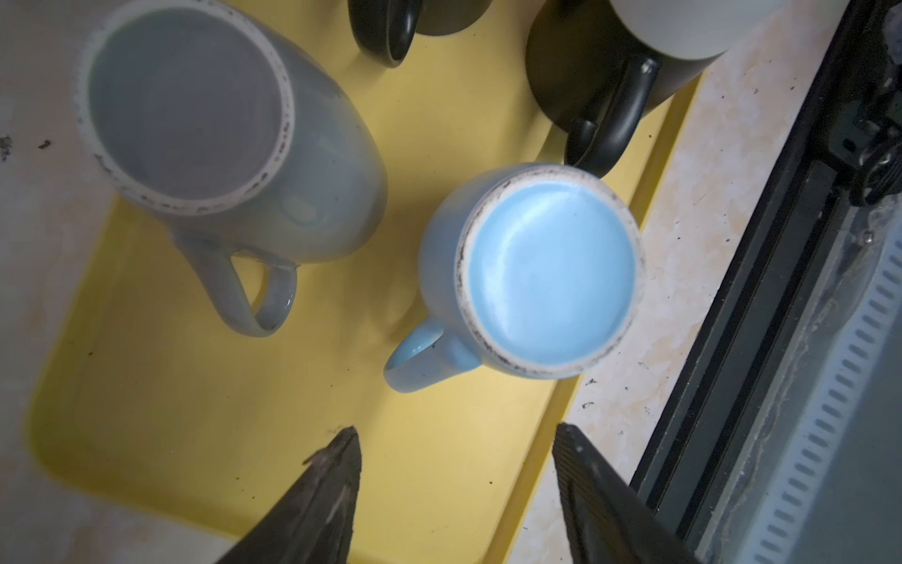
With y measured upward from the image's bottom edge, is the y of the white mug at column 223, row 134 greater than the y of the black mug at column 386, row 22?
no
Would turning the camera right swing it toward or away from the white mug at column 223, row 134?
away from
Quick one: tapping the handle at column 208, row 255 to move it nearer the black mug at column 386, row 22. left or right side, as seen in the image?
left
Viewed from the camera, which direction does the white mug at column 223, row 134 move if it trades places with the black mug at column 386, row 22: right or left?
right
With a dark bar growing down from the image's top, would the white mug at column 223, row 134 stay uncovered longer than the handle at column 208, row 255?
no
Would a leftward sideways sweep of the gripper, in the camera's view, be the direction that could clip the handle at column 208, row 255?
yes
